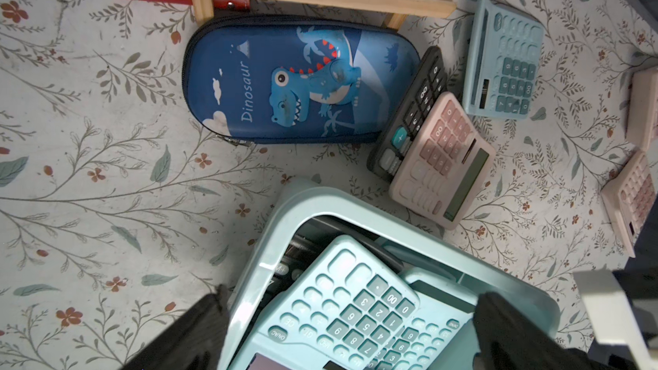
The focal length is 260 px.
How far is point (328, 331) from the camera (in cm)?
23.2
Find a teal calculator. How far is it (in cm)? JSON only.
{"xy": [500, 61], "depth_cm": 32.5}
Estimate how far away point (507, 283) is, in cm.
21.8
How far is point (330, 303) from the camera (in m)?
0.225
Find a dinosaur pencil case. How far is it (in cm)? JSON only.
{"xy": [297, 80], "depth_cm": 23.9}
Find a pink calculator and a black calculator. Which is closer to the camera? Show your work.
Pink calculator: at (443, 162), depth ~ 30.1 cm
Black calculator: at (415, 113), depth ~ 24.2 cm
Comparison: 24.2 < 30.1
Answer: black calculator
